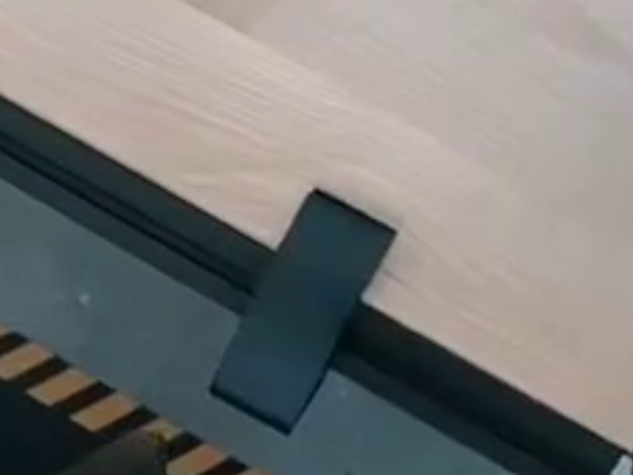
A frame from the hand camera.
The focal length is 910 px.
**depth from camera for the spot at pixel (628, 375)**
23.3 cm

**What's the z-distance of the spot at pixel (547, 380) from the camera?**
23.5 cm

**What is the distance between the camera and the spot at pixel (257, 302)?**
23.7 cm

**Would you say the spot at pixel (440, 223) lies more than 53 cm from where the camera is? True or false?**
False

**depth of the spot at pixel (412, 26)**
23.8 cm

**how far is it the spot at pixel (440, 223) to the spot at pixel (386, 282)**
2.1 cm

